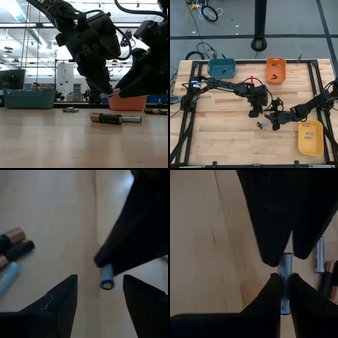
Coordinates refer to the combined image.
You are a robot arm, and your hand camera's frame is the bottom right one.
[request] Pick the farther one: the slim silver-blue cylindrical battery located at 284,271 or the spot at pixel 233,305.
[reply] The spot at pixel 233,305
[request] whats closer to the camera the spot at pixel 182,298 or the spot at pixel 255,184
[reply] The spot at pixel 255,184
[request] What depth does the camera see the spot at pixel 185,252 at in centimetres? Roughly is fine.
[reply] 14 cm
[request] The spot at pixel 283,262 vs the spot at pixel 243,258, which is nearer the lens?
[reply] The spot at pixel 283,262
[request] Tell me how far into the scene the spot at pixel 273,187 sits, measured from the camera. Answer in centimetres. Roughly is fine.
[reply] 7 cm
